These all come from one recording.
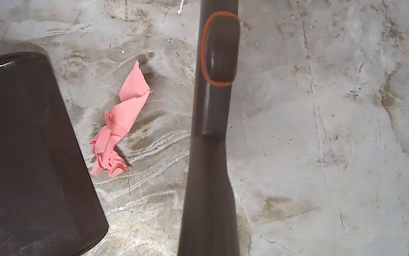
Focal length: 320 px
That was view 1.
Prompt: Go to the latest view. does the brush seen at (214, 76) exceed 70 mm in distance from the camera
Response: yes

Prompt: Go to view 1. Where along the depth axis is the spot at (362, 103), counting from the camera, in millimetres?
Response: about 307 mm

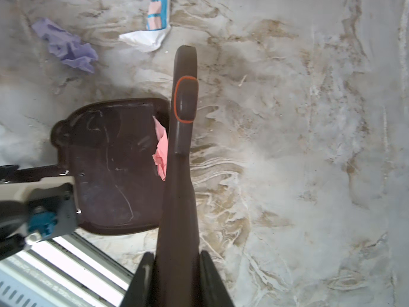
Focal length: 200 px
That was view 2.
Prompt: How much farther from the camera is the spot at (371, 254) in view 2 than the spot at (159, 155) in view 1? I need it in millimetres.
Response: 93 mm

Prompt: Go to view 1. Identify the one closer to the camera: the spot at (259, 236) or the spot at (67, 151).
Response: the spot at (67, 151)

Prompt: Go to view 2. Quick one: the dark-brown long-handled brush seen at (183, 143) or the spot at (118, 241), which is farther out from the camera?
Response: the spot at (118, 241)

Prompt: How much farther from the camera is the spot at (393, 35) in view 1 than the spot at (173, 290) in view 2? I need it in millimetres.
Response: 230 mm

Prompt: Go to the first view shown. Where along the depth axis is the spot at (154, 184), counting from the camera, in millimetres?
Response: about 293 mm

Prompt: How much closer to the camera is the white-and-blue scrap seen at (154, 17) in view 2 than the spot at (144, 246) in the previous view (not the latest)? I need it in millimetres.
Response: 65 mm

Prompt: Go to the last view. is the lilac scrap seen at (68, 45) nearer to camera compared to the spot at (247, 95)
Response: yes

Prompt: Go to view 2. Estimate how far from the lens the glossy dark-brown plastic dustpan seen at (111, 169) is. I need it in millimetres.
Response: about 244 mm

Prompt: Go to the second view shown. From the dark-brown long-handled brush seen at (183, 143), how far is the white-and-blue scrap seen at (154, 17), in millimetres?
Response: about 176 mm

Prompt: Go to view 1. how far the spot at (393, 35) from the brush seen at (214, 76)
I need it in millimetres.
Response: about 245 mm

